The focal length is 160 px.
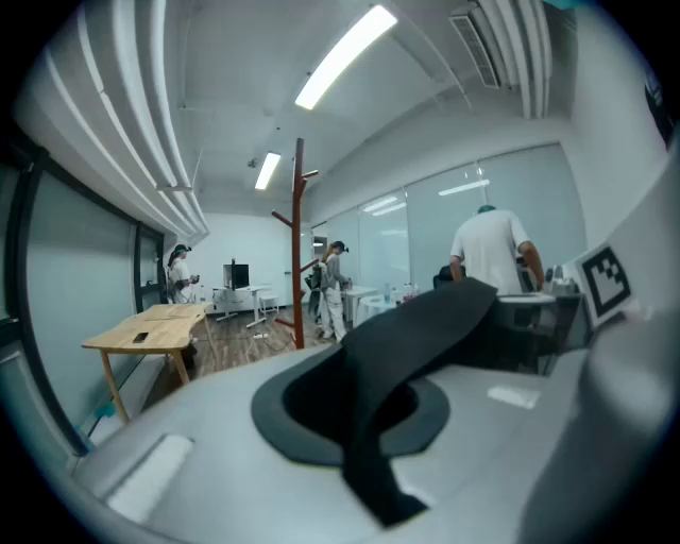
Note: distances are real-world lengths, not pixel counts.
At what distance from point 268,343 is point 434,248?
2.933 m

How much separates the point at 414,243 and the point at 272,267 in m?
3.655

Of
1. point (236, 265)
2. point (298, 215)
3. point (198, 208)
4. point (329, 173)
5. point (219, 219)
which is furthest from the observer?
point (329, 173)

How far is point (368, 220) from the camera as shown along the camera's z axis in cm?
306.8

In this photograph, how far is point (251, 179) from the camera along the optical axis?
3.436m

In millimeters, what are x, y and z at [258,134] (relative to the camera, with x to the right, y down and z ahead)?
(-1447, -2352, 2139)

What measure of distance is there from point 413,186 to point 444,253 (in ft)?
3.882

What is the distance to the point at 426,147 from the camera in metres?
2.033

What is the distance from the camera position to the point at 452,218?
1.845 meters

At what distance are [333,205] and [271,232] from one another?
6.217ft

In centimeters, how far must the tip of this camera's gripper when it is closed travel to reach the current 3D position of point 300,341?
60.7

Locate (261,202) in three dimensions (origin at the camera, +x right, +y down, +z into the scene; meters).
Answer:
(-2.268, -1.887, 4.125)

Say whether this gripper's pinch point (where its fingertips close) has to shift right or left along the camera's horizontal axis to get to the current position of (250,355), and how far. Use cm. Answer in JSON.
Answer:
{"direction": "left", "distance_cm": 129.9}

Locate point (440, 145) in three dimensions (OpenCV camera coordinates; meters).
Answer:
(1.510, -1.884, 1.854)

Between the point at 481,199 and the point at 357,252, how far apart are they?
233.9 centimetres

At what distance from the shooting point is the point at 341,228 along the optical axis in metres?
3.745

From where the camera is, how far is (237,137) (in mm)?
2072

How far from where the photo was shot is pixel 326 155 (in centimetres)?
302.4

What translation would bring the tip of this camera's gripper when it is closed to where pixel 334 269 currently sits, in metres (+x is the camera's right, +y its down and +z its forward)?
(-0.117, -0.038, 2.309)

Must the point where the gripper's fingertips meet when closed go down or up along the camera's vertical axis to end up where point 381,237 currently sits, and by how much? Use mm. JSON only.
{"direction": "up", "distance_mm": 608}

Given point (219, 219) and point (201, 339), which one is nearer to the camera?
point (201, 339)

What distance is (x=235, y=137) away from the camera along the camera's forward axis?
2.053m

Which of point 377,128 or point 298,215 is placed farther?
point 377,128

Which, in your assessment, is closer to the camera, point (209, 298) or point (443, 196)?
point (443, 196)

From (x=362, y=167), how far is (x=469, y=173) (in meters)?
2.181

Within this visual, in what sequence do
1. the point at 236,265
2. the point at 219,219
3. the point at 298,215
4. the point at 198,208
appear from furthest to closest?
the point at 219,219
the point at 236,265
the point at 198,208
the point at 298,215

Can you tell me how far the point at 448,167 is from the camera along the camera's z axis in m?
1.784
